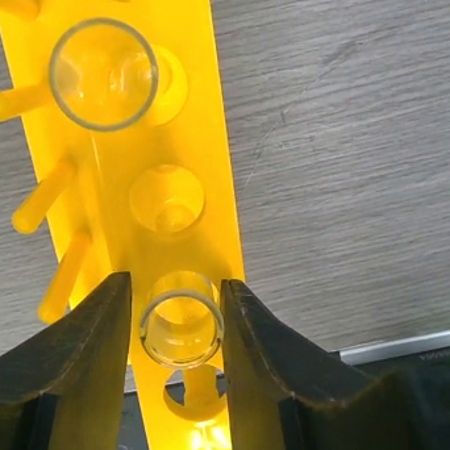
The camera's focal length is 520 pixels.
Where does the yellow holed rack seen at (133, 194) sit, left or right, with respect to the gripper?
left
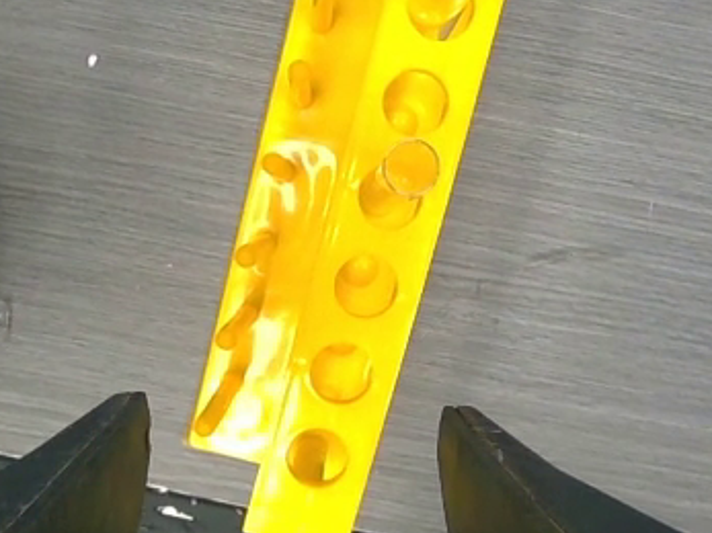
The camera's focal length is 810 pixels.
Where does the yellow holed rack seen at (335, 244) sit, left or right, with respect to the gripper?
right
